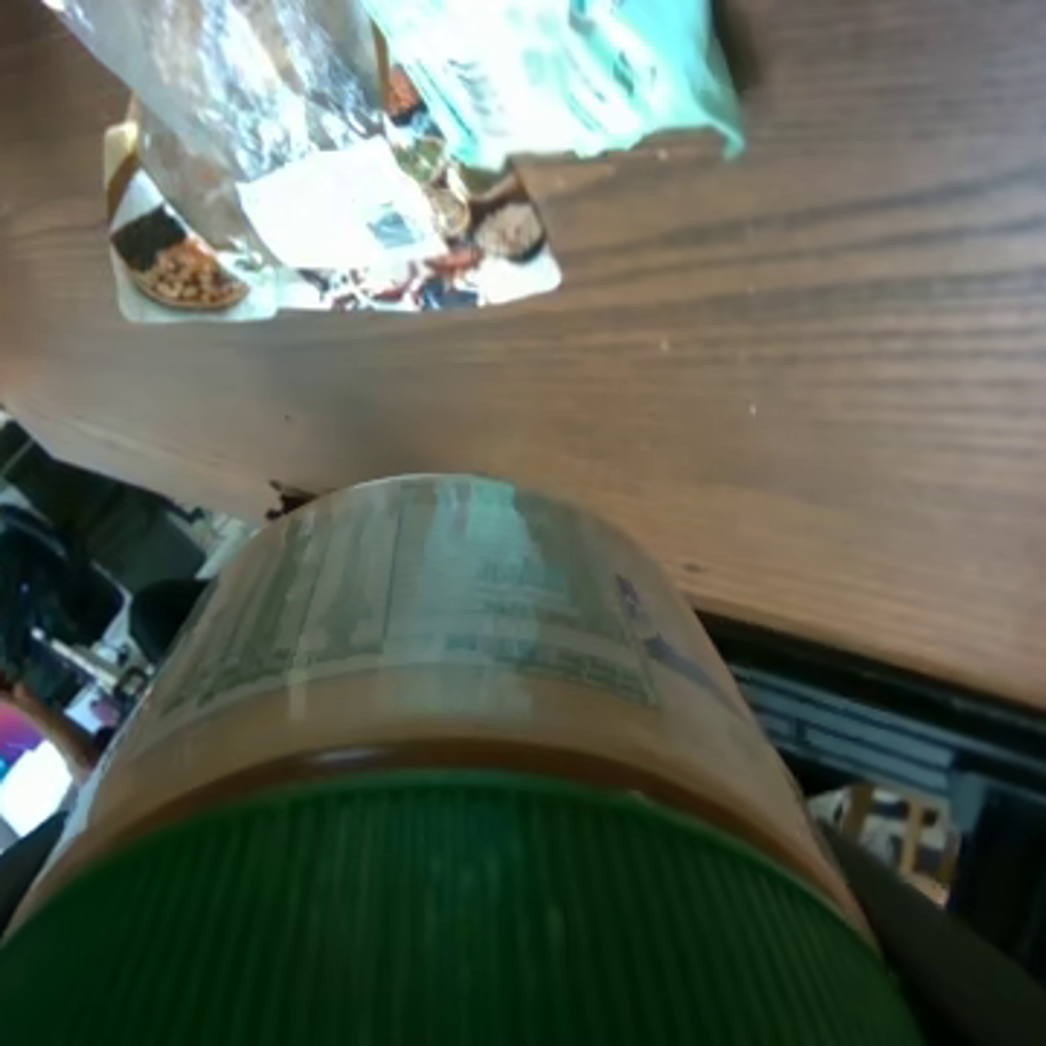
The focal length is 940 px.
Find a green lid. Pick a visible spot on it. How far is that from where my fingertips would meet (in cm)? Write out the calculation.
Where the fingertips would meet: pixel (459, 864), depth ~ 9.5 cm
Green lid: pixel (396, 905), depth ~ 5.1 cm
Forward = object depth - fingertip depth = 5.1 - 9.5 = -4.4 cm
Right of the fingertips ~ -0.3 cm
Down from the fingertips ~ -1.4 cm
Total distance = sqrt(forward**2 + right**2 + down**2) = sqrt((-4.4)**2 + (-0.3)**2 + (-1.4)**2) = 4.6 cm
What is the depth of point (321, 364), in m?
0.401
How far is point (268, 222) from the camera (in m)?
0.267
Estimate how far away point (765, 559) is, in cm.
32.2
